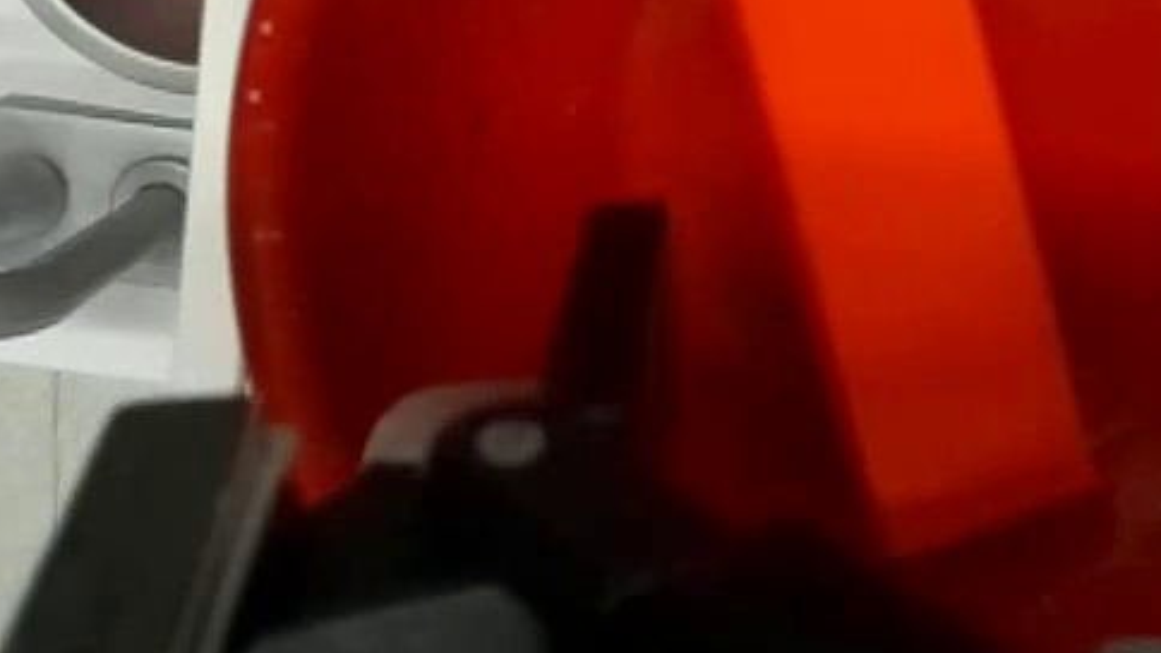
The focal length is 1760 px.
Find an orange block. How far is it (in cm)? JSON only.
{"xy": [893, 176], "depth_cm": 21.2}
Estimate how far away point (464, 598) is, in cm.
10.9
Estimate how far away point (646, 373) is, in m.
0.128
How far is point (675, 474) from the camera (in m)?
0.227
